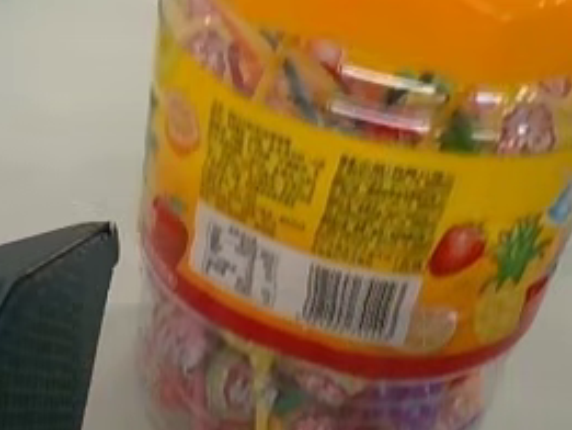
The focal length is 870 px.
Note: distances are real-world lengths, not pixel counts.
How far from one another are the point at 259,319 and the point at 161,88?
62mm

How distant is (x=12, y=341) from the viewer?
7.3 centimetres

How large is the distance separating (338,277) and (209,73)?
56 mm

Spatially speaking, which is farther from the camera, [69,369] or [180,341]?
[180,341]

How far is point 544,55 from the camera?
0.571ft

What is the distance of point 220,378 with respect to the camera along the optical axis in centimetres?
24.5

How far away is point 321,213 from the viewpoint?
0.643 feet

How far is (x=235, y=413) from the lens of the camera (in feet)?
0.820

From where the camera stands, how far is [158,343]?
0.859 ft

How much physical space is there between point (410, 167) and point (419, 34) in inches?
1.18

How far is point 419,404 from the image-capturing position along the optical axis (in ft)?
0.778

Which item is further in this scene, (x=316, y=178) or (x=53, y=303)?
(x=316, y=178)

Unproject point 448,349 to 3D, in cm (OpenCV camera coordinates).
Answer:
(4.1, 3.5, 22.2)

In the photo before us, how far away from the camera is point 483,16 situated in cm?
16.9

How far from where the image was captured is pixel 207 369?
24.6cm

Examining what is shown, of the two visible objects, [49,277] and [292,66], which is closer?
[49,277]

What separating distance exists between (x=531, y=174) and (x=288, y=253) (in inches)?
2.33

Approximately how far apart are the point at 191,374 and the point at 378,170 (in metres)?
0.097

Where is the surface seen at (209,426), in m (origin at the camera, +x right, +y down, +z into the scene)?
(-0.023, 0.063, 0.262)

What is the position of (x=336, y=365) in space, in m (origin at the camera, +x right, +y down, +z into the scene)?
(0.013, 0.038, 0.222)

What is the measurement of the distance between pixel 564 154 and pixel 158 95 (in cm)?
10.0
